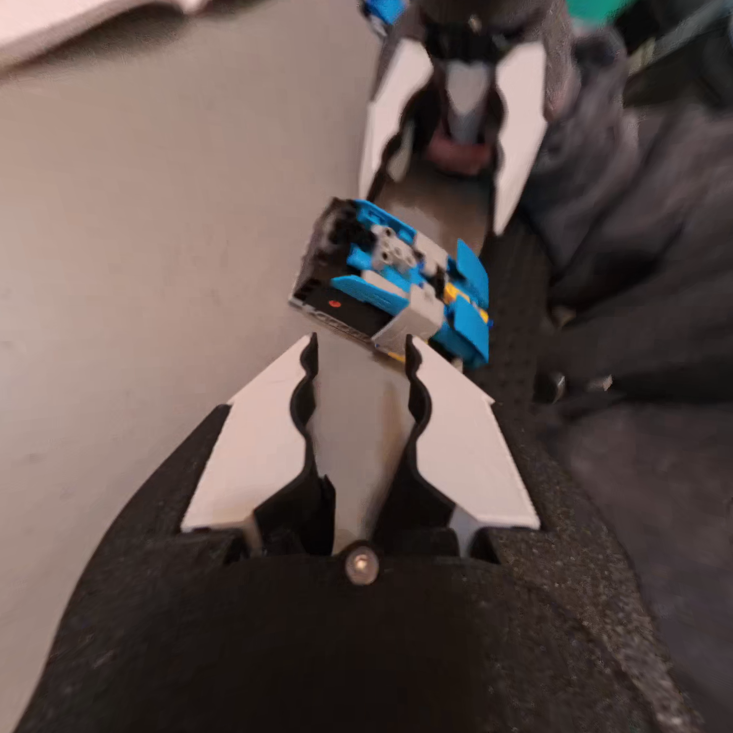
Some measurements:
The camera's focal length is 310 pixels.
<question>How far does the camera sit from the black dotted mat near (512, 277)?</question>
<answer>30.1 cm</answer>
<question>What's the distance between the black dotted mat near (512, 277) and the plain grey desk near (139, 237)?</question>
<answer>29.5 cm</answer>
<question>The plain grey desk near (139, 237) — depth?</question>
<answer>13.6 cm</answer>
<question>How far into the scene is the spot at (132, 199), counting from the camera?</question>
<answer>13.8 cm</answer>
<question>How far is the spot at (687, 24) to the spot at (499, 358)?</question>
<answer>553.6 cm</answer>
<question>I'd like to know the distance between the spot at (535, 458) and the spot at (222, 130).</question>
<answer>22.2 cm</answer>
